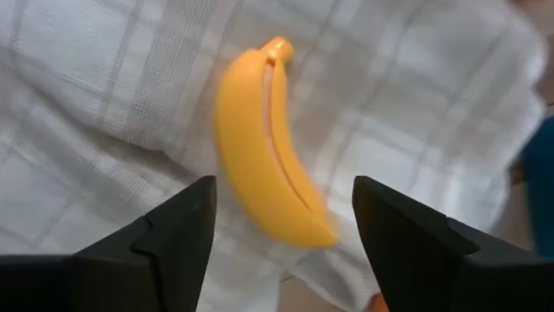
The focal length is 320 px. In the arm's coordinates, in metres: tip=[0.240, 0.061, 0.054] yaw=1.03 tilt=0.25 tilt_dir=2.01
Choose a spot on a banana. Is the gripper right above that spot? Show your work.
Banana: at (278, 197)
Going straight down, the gripper lands at: (279, 176)
Offset right in the image ~ 0.000 m
Offset up in the image ~ -0.009 m
Image right, in the arm's axes = (cos(yaw), sin(yaw)) = (cos(1.03), sin(1.03)) = (0.515, 0.857)
Image up, in the arm's axes = (-sin(yaw), cos(yaw)) = (-0.857, 0.515)
Move = offset right * image right + offset up * image up = 0.000 * (0.515, 0.857) + (-0.009) * (-0.857, 0.515) = (0.008, -0.005) m
Target = tip + move = (0.240, 0.061) + (0.008, -0.005) = (0.248, 0.056) m
Length of the move = sqrt(0.008**2 + (-0.005)**2) = 0.009 m
Lined up (within 0.02 m)? 0.009 < 0.02, so yes
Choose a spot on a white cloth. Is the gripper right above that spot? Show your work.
White cloth: at (95, 40)
Going straight down, the gripper lands at: (279, 176)
Offset right in the image ~ -0.073 m
Offset up in the image ~ 0.055 m
Image right, in the arm's axes = (cos(yaw), sin(yaw)) = (cos(1.03), sin(1.03)) = (0.515, 0.857)
Image up, in the arm's axes = (-sin(yaw), cos(yaw)) = (-0.857, 0.515)
Move = offset right * image right + offset up * image up = -0.073 * (0.515, 0.857) + 0.055 * (-0.857, 0.515) = (-0.085, -0.034) m
Target = tip + move = (0.240, 0.061) + (-0.085, -0.034) = (0.155, 0.027) m
Length of the move = sqrt((-0.085)**2 + (-0.034)**2) = 0.092 m
Lined up (within 0.02 m)? 0.092 >= 0.02, so no
